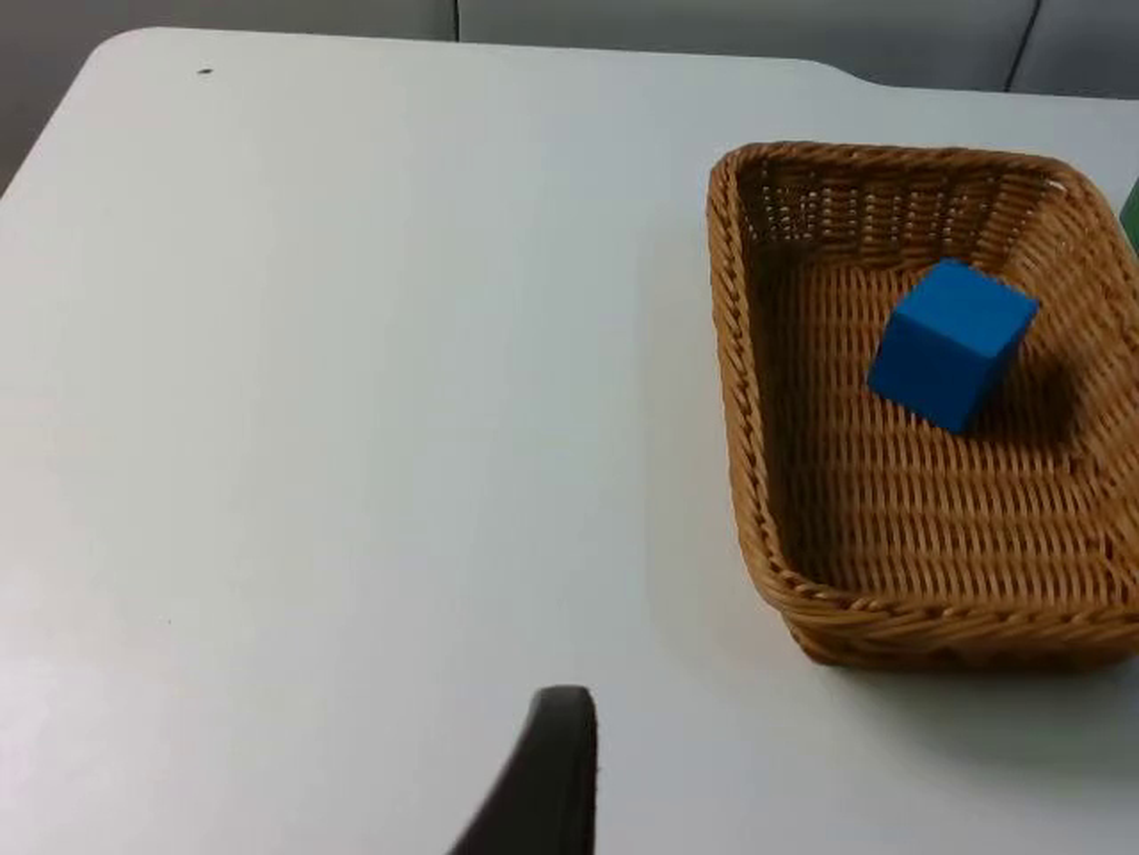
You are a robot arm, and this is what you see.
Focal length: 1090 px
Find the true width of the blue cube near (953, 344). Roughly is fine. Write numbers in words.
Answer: Fifty-three millimetres
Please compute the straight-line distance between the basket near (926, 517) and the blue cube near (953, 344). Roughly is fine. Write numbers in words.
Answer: Seventy-eight millimetres
